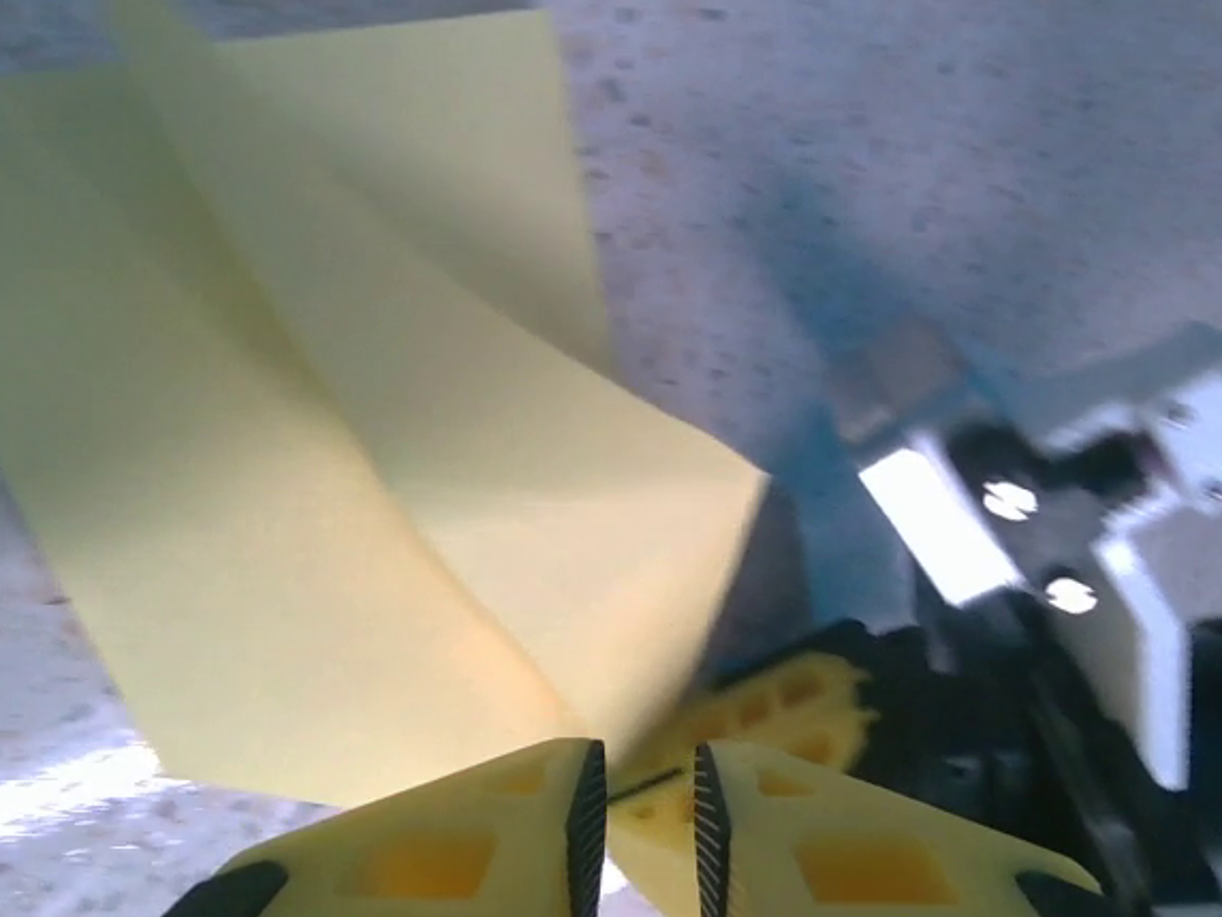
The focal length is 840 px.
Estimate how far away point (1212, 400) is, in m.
0.11
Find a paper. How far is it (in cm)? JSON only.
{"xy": [366, 535], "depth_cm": 13.7}
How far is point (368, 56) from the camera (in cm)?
12.0
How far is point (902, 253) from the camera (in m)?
0.21
